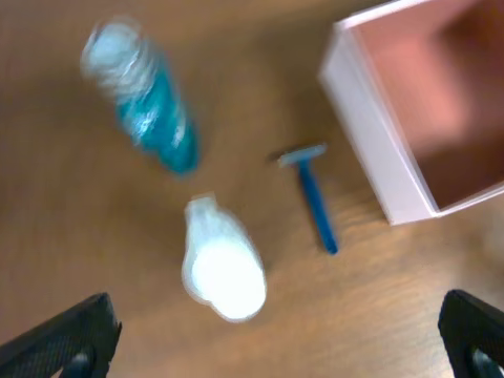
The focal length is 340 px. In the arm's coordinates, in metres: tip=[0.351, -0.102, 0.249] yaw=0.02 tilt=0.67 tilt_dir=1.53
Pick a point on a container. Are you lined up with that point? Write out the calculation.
Container: at (464, 85)
Where the gripper would land, going straight down: (267, 275)
Error right in the image ≈ 0.230 m
Error up in the image ≈ 0.219 m
Image right, in the arm's axes = (cos(yaw), sin(yaw)) = (cos(0.02), sin(0.02)) = (1.000, 0.020)
Image up, in the arm's axes = (-sin(yaw), cos(yaw)) = (-0.020, 1.000)
Move = error right × image right + error up × image up = 0.230 × (1.000, 0.020) + 0.219 × (-0.020, 1.000) = (0.226, 0.224) m
Target = tip + move = (0.351, -0.102) + (0.226, 0.224) = (0.577, 0.122) m
Distance to move = √(0.226² + 0.224²) = 0.318 m
Lined up (within 0.02 m)? 0.318 ≥ 0.02, so no
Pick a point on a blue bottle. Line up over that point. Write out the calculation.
Blue bottle: at (124, 62)
Where the gripper would land, going straight down: (267, 275)
Error right in the image ≈ -0.089 m
Error up in the image ≈ 0.128 m
Image right, in the arm's axes = (cos(yaw), sin(yaw)) = (cos(0.02), sin(0.02)) = (1.000, 0.020)
Image up, in the arm's axes = (-sin(yaw), cos(yaw)) = (-0.020, 1.000)
Move = error right × image right + error up × image up = -0.089 × (1.000, 0.020) + 0.128 × (-0.020, 1.000) = (-0.092, 0.126) m
Target = tip + move = (0.351, -0.102) + (-0.092, 0.126) = (0.259, 0.024) m
Distance to move = √((-0.092)² + 0.126²) = 0.156 m
Lined up already (within 0.02 m)? 0.156 ≥ 0.02, so no
